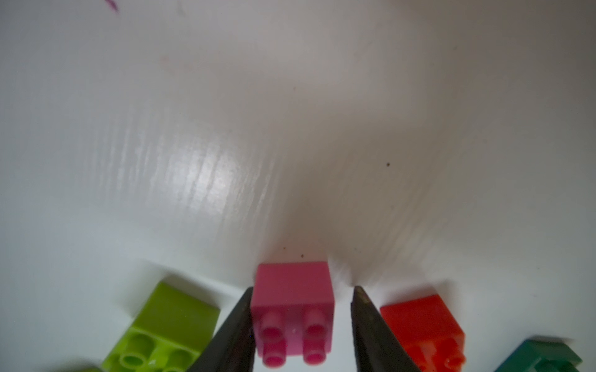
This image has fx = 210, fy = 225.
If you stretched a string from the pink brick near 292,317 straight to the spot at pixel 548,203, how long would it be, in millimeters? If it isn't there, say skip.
132 mm

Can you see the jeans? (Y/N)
N

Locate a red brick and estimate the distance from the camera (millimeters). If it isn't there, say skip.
419,317, 105 mm

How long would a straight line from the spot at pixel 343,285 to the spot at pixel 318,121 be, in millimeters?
81 mm

